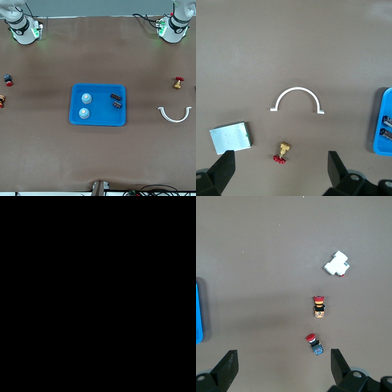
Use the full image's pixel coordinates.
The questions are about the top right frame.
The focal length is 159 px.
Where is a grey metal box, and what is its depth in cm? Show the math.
Pixel: (230, 137)
Opposite edges: (212, 141), (249, 133)
Apparent size = sqrt((249 - 212)^2 + (141 - 133)^2) = 38 px
Real size ≈ 13.6 cm
Distance from the camera = focal length * real size / apparent size = 159 * 13.6 / 38 = 56.9 cm
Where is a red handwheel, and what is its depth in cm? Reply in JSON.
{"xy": [279, 159], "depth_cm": 59.5}
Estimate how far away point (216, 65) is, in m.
0.572
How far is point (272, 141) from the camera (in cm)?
61.9
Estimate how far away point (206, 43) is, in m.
0.561
